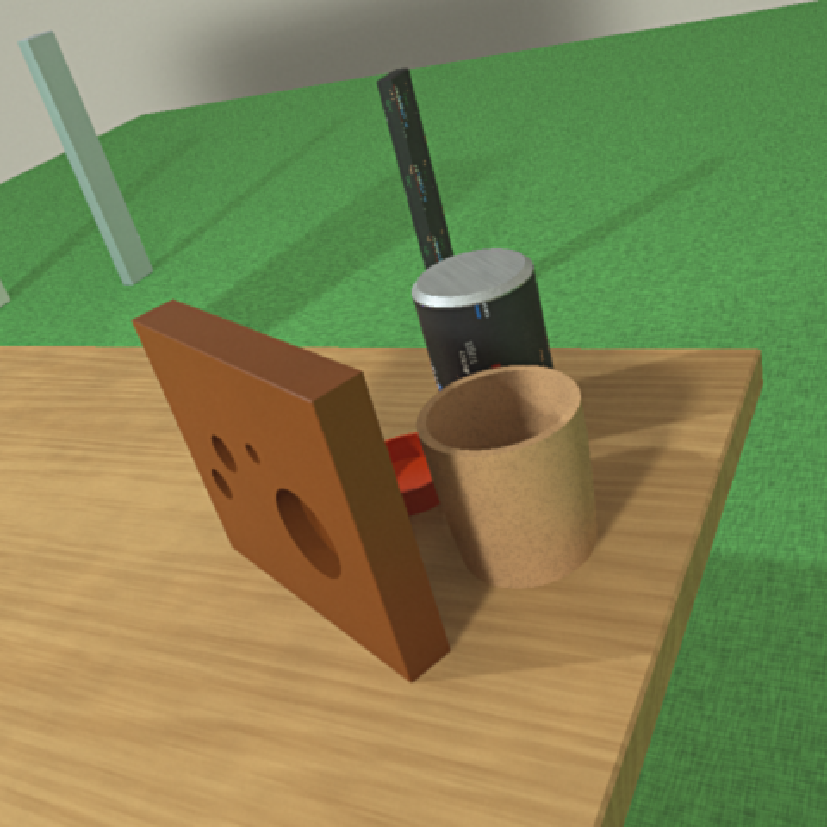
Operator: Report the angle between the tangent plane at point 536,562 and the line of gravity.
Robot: about 5°
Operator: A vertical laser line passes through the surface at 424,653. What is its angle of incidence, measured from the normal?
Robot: about 90°
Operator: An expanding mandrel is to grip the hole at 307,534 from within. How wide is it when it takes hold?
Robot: about 0.05 meters
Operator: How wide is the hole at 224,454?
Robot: about 0.02 meters
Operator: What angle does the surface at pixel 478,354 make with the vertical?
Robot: about 0°
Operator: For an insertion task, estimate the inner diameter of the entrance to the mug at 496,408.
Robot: about 0.07 meters
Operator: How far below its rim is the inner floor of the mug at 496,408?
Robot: about 0.08 meters
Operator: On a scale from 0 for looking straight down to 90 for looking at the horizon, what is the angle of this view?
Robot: about 61°
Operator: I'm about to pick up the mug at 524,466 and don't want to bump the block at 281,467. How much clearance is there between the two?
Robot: about 0.04 meters
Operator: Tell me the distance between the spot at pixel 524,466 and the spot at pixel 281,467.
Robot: about 0.11 meters
